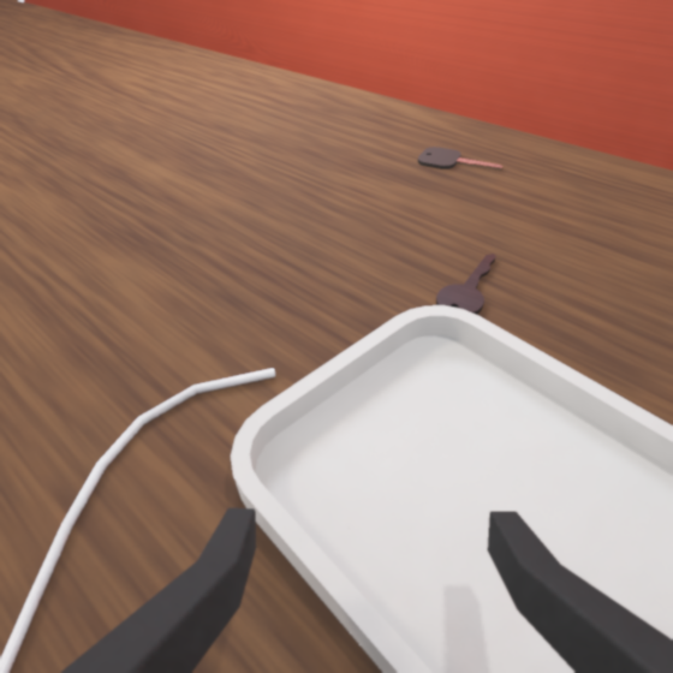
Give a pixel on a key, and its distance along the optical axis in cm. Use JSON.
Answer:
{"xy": [466, 291], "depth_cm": 26.7}

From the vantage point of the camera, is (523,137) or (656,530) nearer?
(656,530)

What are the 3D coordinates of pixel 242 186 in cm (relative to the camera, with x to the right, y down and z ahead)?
(-6.6, -10.5, 36.9)

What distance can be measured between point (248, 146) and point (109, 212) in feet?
0.410

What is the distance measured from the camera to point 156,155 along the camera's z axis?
415 millimetres

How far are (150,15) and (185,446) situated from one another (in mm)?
1115

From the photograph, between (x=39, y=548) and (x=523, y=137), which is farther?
(x=523, y=137)

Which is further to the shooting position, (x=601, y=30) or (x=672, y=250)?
(x=601, y=30)

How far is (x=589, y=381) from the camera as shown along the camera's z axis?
8.04 inches

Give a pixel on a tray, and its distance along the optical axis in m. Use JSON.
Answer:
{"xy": [432, 478], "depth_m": 0.191}

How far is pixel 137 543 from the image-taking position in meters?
0.182

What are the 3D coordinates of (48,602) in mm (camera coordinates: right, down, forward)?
(-92, 85, 169)

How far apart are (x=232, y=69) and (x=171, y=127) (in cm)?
15.9

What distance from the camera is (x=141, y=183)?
0.381 meters

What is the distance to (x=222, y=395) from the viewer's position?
229 mm

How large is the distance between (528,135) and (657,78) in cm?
22.1

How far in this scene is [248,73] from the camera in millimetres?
553

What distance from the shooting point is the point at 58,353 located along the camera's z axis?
254 millimetres

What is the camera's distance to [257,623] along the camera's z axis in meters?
0.161
